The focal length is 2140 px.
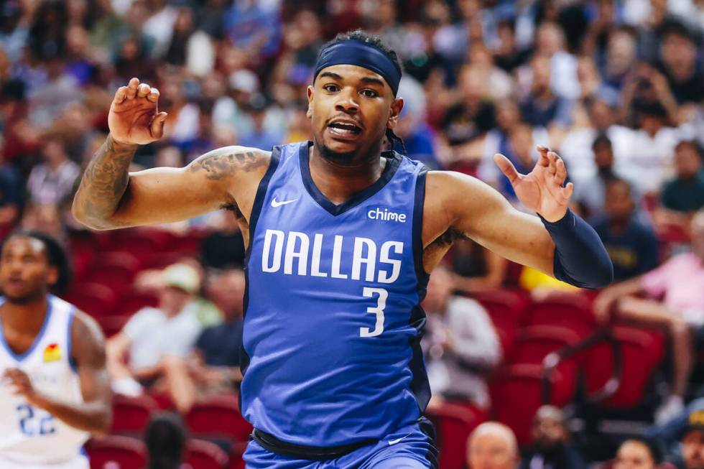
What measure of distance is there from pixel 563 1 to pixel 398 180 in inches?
683

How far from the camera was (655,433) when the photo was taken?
1266 centimetres

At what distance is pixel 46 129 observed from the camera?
23734mm

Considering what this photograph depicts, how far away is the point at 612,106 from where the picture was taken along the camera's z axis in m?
20.2

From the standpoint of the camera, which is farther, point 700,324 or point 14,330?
point 700,324

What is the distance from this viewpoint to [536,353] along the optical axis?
14695 mm

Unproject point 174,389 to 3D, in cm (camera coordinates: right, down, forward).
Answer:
(-121, 105, 1455)

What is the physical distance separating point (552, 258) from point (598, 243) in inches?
6.2

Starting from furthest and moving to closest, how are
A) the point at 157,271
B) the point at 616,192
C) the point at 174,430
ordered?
1. the point at 157,271
2. the point at 616,192
3. the point at 174,430

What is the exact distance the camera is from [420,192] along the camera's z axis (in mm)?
6562

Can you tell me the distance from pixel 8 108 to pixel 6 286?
53.7 feet

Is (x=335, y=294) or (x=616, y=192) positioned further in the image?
(x=616, y=192)

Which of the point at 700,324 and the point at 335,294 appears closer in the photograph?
the point at 335,294

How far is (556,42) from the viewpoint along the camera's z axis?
866 inches

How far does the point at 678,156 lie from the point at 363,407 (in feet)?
36.8

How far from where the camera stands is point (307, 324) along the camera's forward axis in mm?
6258

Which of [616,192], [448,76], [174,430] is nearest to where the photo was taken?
[174,430]

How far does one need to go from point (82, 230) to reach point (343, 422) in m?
15.3

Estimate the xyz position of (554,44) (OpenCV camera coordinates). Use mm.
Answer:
(2079, -1950, 21953)

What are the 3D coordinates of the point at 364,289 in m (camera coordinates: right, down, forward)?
(0.04, 0.16, 6.29)

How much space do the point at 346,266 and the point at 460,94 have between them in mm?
16240

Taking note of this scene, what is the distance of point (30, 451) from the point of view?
912cm

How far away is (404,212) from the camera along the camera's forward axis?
255 inches
